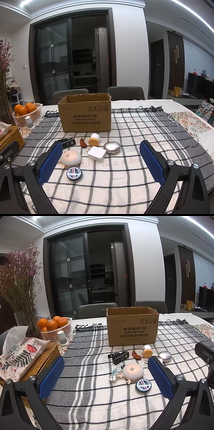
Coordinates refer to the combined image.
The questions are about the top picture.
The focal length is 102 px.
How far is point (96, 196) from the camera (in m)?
0.20
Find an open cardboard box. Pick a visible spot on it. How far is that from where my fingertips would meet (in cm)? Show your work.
Where the fingertips would meet: at (101, 141), depth ≈ 12.9 cm
Open cardboard box: at (85, 112), depth ≈ 42.3 cm
Forward = object depth − fingertip depth = 42.3 − 12.9 = 29.4 cm
Right of the fingertips ≈ -6.5 cm
Down from the fingertips ≈ -3.8 cm
Straight-line distance = √(forward² + right² + down²) = √(29.4² + (-6.5)² + (-3.8)²) = 30.3 cm
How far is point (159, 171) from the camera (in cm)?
6.4
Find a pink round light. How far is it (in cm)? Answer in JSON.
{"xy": [71, 158], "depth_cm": 29.4}
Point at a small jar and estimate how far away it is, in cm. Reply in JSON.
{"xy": [94, 139], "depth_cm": 36.9}
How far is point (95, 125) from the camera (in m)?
0.45
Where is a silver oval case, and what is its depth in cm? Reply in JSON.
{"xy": [112, 147], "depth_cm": 34.1}
